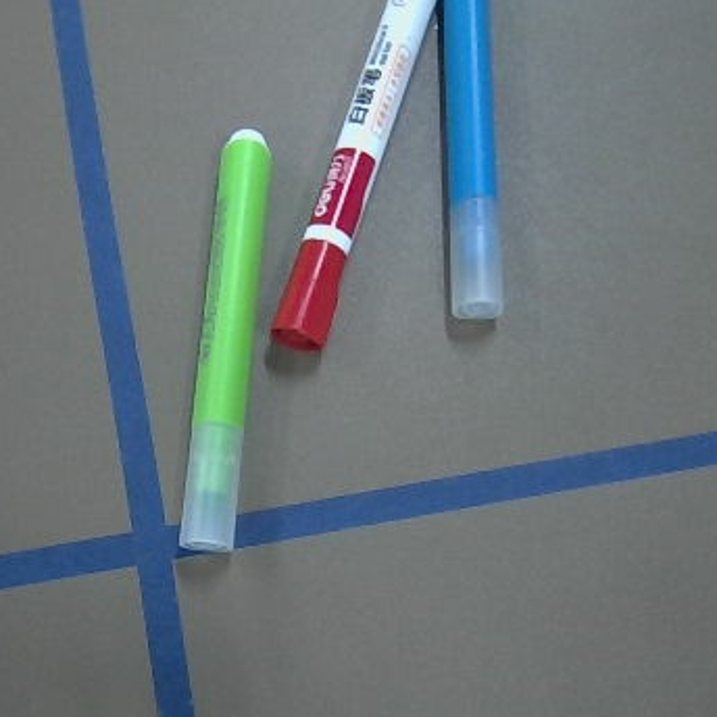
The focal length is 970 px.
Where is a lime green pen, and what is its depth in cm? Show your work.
Position in the image: (246, 161)
Edge pixels: (205, 551), (248, 130)
Size in the image = sqrt((248 - 205)^2 + (551 - 130)^2) = 423 px
True size ≈ 13.3 cm
Depth = focal length * true size / size in the image = 970 * 13.3 / 423 = 30.5 cm
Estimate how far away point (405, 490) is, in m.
0.28
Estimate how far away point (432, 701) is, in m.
0.27
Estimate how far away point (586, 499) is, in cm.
28.4
